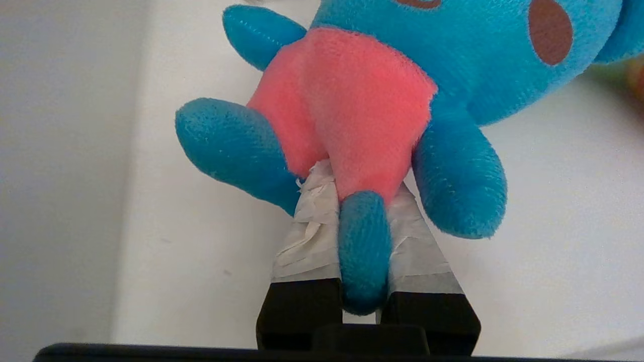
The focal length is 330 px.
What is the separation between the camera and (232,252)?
19.6 cm

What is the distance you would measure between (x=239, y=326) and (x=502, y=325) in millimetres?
131

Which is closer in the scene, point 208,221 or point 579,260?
point 579,260

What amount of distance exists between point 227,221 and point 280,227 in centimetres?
3.6

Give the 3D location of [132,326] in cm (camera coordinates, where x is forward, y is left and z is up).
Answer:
(17.8, 10.6, -7.8)

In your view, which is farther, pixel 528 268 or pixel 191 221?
pixel 191 221

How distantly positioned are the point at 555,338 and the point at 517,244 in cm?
4.5

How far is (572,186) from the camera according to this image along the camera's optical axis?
0.18m

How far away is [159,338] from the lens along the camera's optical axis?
0.18 meters

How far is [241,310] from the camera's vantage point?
0.581 ft

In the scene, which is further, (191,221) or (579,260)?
(191,221)

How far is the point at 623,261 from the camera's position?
0.15m

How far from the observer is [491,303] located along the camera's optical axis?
0.16 m

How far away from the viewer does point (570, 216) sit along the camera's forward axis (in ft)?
0.56

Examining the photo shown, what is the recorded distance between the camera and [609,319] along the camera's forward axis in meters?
0.15

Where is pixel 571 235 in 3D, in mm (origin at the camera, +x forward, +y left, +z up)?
(165, -127, -25)

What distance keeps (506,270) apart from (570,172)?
7.1 cm
